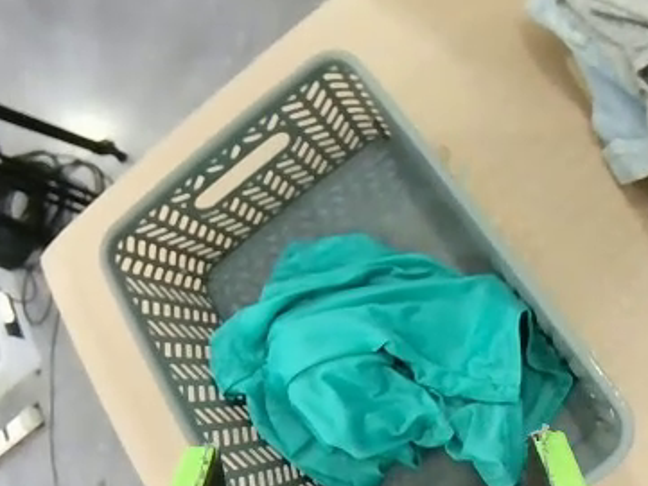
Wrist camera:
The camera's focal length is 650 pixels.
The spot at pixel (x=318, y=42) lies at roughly 22 inches from the camera.
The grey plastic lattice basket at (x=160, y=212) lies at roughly 18 inches from the camera.
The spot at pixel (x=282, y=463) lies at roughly 18 inches from the camera.
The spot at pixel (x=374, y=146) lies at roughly 20 inches from the camera.
